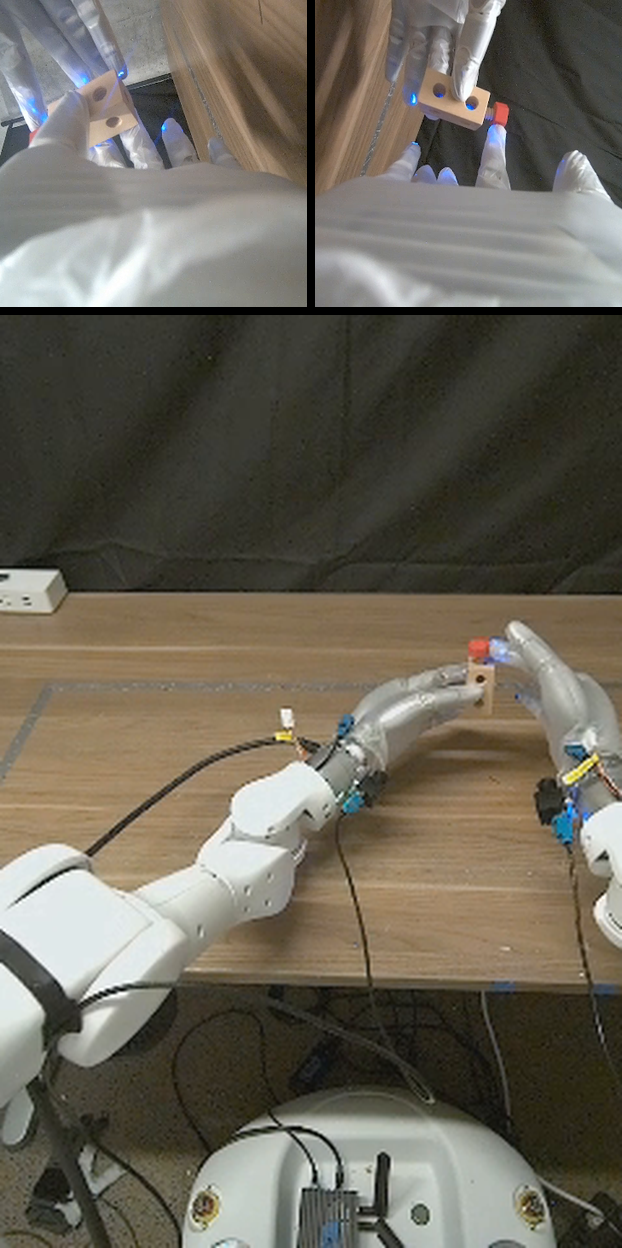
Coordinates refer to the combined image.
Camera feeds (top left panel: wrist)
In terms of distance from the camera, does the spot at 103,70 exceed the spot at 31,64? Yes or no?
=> yes
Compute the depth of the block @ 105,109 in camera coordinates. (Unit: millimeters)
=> 130 mm
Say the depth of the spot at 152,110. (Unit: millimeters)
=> 771 mm
